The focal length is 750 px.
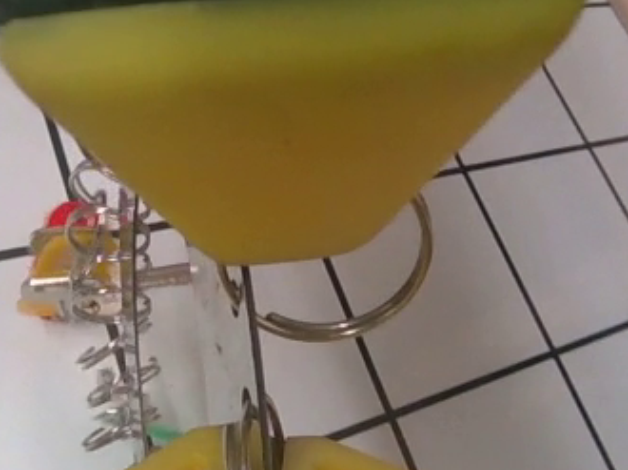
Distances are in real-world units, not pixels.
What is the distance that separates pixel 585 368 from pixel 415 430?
105mm

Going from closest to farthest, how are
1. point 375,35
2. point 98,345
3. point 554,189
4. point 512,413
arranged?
point 375,35 → point 98,345 → point 512,413 → point 554,189

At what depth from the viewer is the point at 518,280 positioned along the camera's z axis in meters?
0.377

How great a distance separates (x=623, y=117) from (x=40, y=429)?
38.7 centimetres

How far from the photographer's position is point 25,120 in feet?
0.955

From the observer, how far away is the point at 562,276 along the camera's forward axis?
1.284ft

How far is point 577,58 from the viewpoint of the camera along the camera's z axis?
48.1cm

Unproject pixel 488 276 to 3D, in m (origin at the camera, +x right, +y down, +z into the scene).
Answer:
(0.082, 0.020, 0.369)

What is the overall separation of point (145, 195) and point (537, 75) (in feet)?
1.422

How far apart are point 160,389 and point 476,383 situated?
0.470 feet

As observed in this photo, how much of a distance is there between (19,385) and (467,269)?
0.210 meters

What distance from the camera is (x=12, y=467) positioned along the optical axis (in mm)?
239

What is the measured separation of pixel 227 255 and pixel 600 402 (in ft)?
1.103

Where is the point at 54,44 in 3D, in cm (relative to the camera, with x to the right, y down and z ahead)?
(-1.5, -1.1, 4.0)

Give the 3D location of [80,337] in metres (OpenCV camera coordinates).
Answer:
(-0.084, 0.037, 0.267)

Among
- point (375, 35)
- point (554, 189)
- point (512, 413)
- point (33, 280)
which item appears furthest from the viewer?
point (554, 189)

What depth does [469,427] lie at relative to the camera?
0.327 metres

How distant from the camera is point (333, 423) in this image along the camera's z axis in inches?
11.77

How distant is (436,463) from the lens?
0.312 metres

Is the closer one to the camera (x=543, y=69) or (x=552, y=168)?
(x=552, y=168)

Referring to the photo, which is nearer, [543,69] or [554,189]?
[554,189]

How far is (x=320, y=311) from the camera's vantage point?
0.318m

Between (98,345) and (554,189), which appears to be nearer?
(98,345)
